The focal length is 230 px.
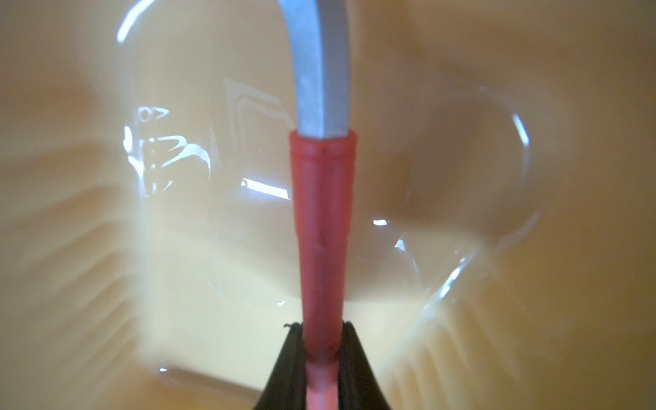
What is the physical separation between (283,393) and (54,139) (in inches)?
3.47

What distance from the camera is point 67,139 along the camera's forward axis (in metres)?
0.064

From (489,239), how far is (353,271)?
50 mm

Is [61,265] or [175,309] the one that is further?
[175,309]

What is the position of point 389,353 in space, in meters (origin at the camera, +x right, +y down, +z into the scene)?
(0.034, 0.071, 0.117)

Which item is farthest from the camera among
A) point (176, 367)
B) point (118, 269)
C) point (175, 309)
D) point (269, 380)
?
point (176, 367)

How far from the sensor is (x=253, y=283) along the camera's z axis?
0.103 m

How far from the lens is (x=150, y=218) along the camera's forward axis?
0.298 ft

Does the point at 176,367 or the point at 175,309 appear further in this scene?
the point at 176,367

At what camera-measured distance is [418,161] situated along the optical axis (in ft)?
0.232

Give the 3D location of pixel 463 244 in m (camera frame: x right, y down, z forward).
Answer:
(0.051, 0.014, 0.084)

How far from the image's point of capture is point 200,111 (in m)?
0.068

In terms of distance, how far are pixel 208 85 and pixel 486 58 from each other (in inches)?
2.89

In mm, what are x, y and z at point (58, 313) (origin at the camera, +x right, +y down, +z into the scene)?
(-91, 35, 79)

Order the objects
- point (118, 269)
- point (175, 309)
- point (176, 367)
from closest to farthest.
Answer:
point (118, 269) → point (175, 309) → point (176, 367)

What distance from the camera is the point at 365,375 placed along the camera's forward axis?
6.6 centimetres

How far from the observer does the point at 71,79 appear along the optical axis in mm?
61

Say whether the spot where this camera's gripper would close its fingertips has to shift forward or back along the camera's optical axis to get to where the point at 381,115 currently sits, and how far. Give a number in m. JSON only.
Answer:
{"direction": "back", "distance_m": 0.030}

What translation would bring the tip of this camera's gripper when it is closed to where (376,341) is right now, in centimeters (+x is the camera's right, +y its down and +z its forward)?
(2.6, 1.4, 2.0)

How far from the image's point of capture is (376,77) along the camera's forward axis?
0.061 metres

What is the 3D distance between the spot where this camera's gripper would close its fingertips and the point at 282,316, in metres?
0.027

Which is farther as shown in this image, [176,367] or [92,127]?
[176,367]

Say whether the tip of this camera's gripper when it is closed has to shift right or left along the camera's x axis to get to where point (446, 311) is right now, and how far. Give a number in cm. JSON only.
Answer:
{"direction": "right", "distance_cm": 5.1}

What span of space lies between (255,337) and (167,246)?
0.206ft

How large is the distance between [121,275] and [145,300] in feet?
0.072

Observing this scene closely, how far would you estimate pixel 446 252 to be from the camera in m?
0.086

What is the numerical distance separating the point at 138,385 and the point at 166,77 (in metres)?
0.158
